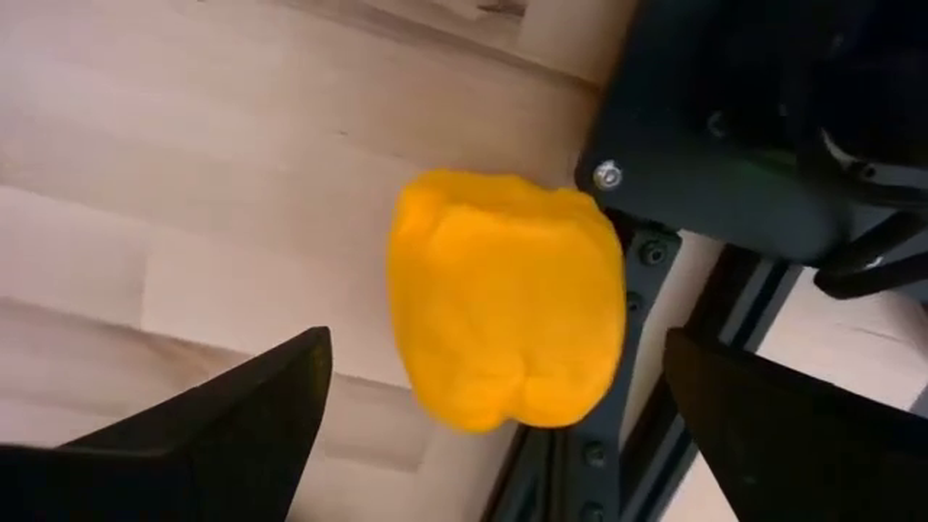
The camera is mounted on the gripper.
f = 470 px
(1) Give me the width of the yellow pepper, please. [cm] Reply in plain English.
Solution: My estimate is 6.6 cm.
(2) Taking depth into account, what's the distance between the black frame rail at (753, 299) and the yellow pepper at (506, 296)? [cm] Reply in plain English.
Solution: About 12.0 cm, straight-line.
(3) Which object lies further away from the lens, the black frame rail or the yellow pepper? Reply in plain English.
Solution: The more distant is the black frame rail.
